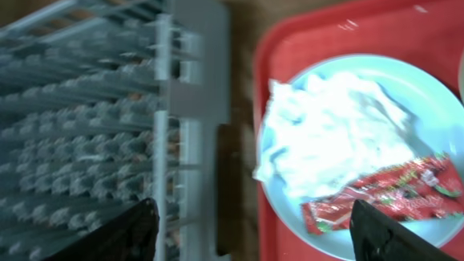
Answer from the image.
A crop window starts centred on the image; to bring it closer to the red wrapper, should it slide right or left?
right
Should the camera swing right or left to bring the red wrapper toward the centre of the view?
right
If you stood in front of the camera looking at it, would the blue plate near 445,132 be on your left?
yes
Which half of the picture (right or left) would you mask so that the part of the blue plate near 445,132 stays visible?
left
